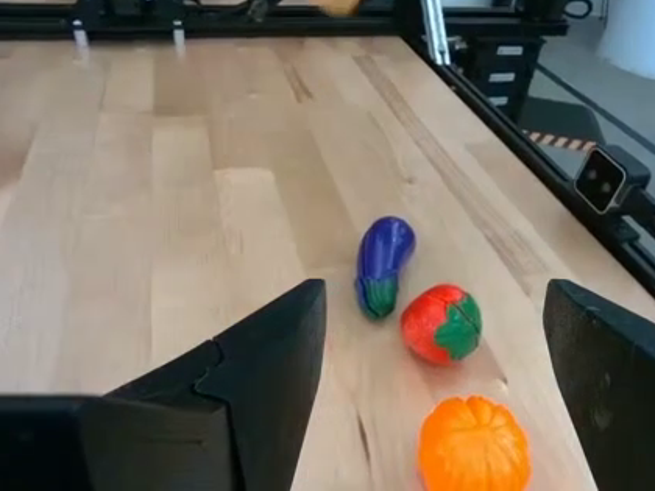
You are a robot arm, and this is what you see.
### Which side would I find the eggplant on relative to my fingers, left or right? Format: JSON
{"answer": "left"}

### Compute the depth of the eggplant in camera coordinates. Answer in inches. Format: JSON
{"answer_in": 12.9}

